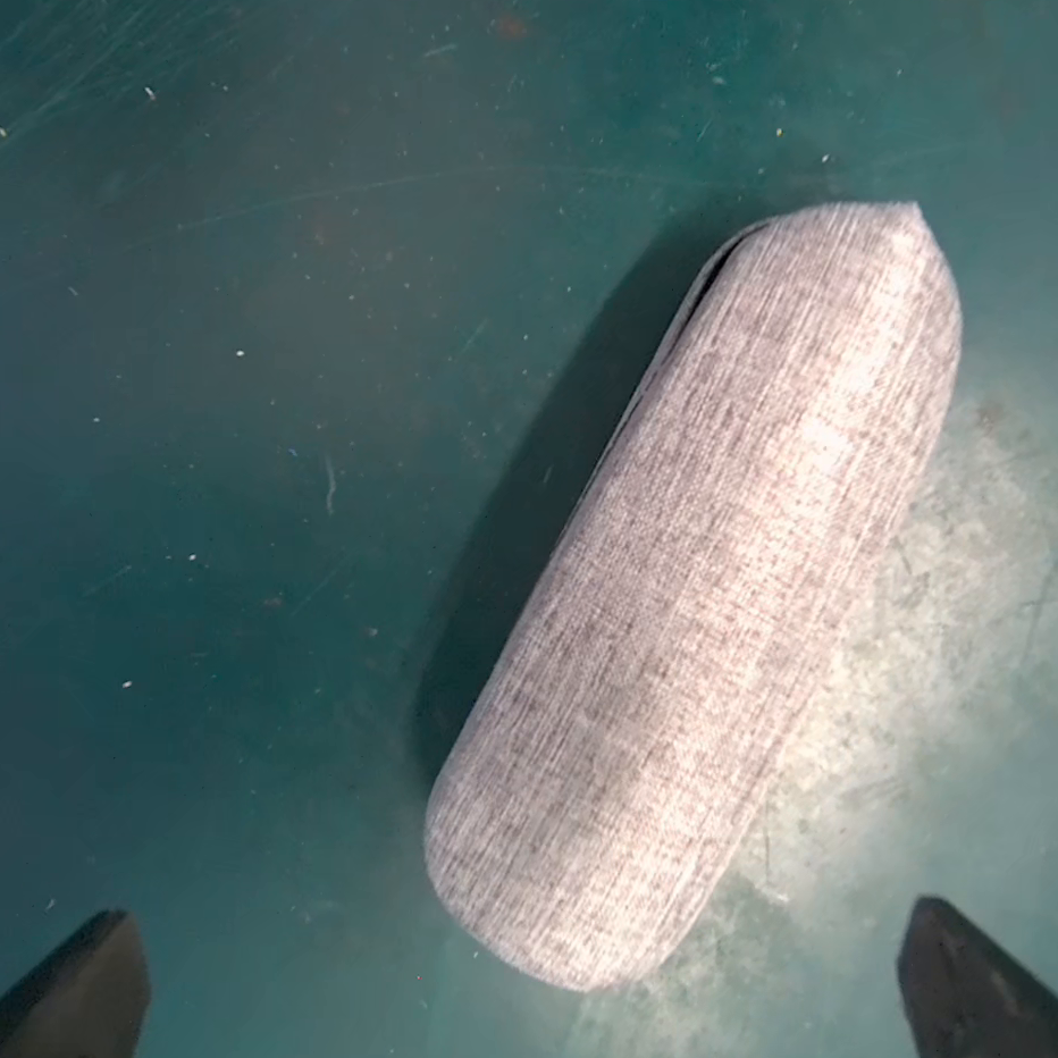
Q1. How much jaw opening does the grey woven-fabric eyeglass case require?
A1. 0.059 meters.

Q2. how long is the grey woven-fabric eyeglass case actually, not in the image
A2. 0.162 meters.

